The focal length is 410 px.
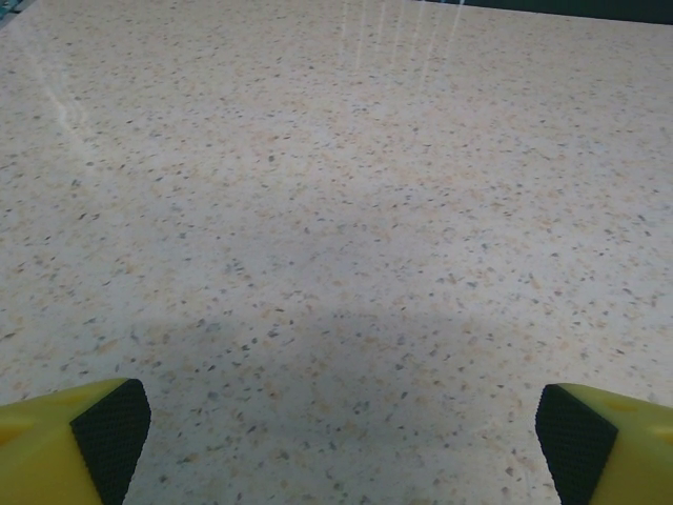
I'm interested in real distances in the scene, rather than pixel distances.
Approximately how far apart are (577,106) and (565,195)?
102mm

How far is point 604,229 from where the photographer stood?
8.63 inches

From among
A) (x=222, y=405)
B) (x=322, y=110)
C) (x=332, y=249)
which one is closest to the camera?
(x=222, y=405)

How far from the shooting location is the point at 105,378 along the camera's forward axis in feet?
0.507

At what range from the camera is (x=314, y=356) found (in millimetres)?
166

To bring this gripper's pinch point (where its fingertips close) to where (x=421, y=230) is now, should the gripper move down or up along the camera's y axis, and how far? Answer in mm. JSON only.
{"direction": "up", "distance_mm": 45}

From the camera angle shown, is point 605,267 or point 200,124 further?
point 200,124

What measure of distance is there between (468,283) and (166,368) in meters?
0.136

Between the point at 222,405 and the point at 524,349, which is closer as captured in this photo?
the point at 222,405

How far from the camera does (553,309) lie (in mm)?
186

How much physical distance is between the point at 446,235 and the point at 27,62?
30.6 cm

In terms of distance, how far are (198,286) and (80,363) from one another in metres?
0.053

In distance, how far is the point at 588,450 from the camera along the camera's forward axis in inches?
2.98

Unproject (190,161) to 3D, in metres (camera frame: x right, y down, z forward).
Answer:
(-0.082, -0.051, 0.231)

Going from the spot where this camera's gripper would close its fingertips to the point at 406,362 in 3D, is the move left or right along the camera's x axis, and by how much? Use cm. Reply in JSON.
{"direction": "right", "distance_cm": 2.7}

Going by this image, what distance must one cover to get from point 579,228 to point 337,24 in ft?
0.848

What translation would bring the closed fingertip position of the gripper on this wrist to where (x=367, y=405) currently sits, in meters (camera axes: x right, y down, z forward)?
(0.011, 0.024, 0.062)

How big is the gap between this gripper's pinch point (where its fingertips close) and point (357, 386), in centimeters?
6.9

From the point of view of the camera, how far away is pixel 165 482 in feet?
0.443

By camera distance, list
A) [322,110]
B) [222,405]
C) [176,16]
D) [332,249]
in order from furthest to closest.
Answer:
[176,16] > [322,110] > [332,249] > [222,405]

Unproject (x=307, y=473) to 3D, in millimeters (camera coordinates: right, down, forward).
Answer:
(-10, 76, 140)

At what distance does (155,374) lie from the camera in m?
0.157

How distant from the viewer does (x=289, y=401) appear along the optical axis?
15.4 cm

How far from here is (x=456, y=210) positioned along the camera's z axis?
0.221 meters

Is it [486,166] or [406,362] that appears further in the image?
[486,166]

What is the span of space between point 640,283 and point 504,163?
9.7cm

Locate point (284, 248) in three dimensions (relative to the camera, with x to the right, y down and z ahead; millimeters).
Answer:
(-25, -2, 198)
